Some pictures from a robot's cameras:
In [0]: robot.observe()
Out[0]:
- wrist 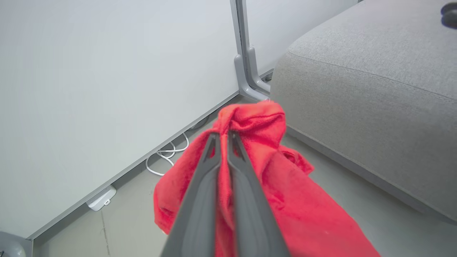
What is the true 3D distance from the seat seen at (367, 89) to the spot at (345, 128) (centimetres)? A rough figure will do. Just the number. 10
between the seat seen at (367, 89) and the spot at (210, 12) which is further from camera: spot at (210, 12)
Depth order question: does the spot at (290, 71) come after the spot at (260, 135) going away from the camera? Yes
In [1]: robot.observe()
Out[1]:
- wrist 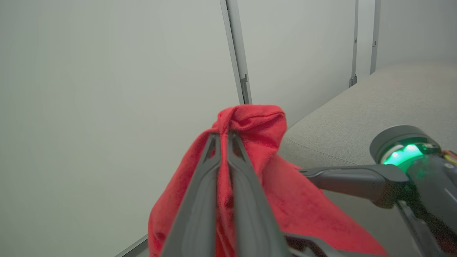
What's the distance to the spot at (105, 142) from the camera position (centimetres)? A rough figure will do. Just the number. 50
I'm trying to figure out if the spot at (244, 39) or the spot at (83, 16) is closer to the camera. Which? spot at (83, 16)
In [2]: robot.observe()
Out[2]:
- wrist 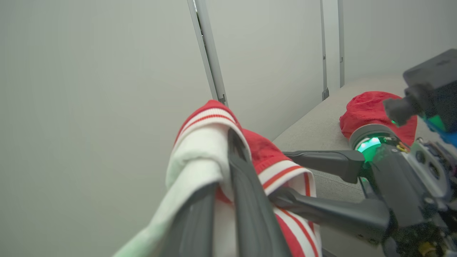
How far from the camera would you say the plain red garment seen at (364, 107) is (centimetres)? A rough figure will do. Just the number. 42
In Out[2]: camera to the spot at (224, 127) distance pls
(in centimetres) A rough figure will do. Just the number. 9
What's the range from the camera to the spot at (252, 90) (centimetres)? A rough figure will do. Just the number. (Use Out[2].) 91
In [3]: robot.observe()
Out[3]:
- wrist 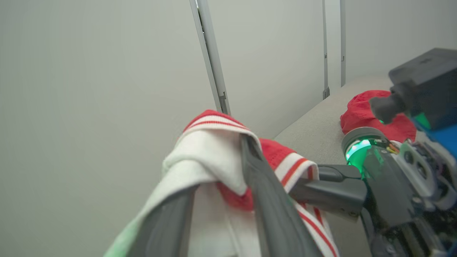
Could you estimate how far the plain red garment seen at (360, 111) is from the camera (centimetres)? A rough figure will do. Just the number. 42
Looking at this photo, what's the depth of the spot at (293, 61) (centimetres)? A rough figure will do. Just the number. 111
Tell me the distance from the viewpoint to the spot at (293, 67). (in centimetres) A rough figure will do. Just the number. 112
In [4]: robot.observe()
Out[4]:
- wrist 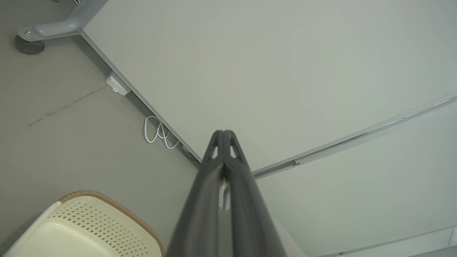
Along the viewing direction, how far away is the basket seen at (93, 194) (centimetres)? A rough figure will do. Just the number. 35
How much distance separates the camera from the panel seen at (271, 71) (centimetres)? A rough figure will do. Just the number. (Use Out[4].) 66
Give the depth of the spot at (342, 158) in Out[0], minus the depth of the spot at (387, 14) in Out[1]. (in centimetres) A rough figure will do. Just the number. -63
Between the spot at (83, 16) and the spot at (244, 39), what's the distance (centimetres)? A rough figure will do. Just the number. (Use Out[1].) 53
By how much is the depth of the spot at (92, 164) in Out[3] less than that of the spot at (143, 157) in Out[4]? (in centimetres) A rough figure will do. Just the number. 21
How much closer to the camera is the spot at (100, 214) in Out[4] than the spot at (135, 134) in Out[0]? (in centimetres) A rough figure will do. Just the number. 20
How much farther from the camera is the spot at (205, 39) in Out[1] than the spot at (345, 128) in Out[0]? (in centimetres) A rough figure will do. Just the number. 22
